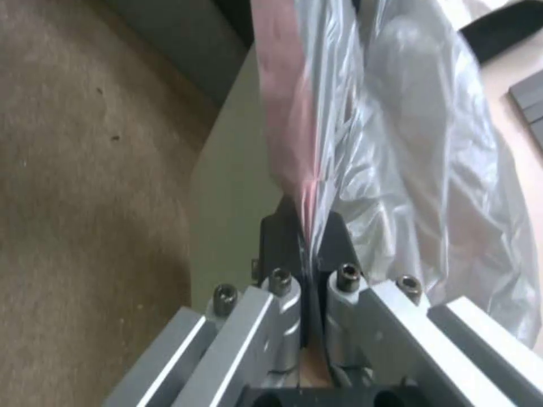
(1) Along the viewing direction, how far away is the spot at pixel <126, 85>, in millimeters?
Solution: approx. 592 mm
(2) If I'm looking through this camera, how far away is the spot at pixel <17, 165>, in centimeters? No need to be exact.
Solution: approx. 40 cm
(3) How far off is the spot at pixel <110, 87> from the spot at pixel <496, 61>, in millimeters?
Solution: approx. 907 mm
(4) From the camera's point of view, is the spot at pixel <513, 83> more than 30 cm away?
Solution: yes
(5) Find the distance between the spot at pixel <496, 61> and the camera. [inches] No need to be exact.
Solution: approx. 27 in
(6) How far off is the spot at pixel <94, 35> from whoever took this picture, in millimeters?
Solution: approx. 557 mm
